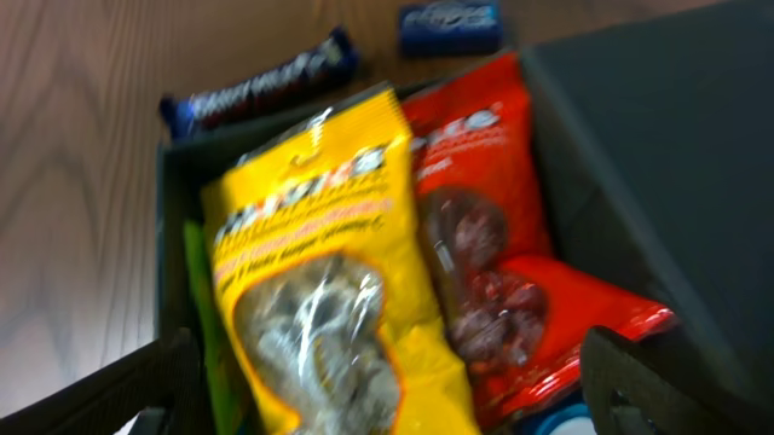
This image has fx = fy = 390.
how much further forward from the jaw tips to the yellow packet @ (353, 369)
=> 31 millimetres
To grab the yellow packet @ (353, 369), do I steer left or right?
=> left
